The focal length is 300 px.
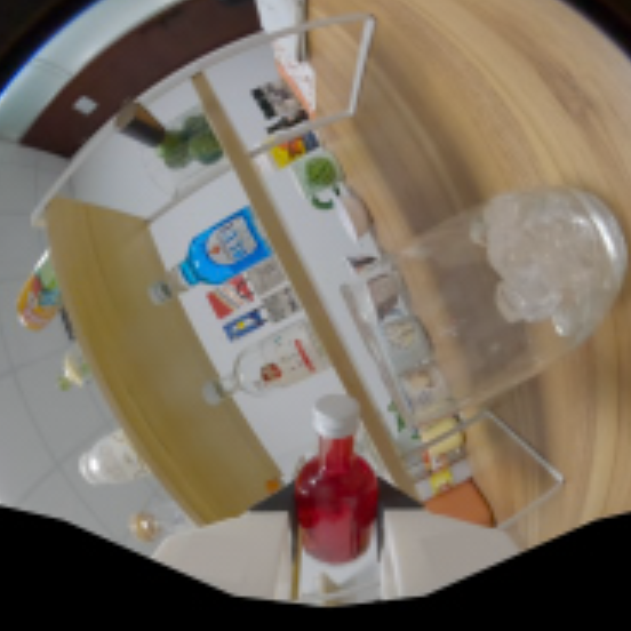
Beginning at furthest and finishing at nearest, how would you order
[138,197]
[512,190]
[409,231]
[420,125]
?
[138,197] > [409,231] > [420,125] > [512,190]

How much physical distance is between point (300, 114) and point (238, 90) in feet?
6.380

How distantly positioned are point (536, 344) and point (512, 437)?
12.76 inches

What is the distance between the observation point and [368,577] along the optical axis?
31.74 inches

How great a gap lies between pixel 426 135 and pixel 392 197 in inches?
6.92

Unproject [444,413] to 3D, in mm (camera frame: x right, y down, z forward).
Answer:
(43, 33, 91)

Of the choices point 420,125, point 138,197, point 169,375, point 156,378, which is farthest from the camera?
point 138,197

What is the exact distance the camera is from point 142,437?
19.0 cm

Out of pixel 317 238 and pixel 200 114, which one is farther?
pixel 317 238

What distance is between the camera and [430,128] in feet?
0.675

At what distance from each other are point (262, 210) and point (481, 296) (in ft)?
0.424

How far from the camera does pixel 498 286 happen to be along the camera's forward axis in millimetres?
78

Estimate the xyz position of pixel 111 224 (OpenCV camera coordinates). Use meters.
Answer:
(-0.230, -0.107, 0.267)

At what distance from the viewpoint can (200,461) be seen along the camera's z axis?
243 millimetres

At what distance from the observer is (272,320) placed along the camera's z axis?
202.2 centimetres

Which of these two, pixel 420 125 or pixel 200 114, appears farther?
pixel 420 125

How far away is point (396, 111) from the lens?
23.8cm

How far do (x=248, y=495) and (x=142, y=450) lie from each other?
0.146 metres

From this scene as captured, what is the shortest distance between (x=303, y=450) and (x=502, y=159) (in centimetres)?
230.3

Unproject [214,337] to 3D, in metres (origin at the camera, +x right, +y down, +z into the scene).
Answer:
(-0.725, 0.151, 2.058)

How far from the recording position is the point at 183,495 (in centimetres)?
19.4

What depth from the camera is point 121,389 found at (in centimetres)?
19.6
